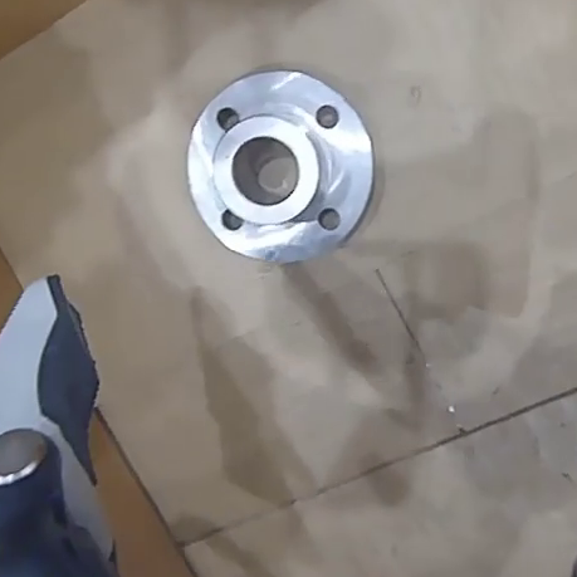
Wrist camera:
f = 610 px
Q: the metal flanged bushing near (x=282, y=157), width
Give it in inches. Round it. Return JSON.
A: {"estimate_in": 2}
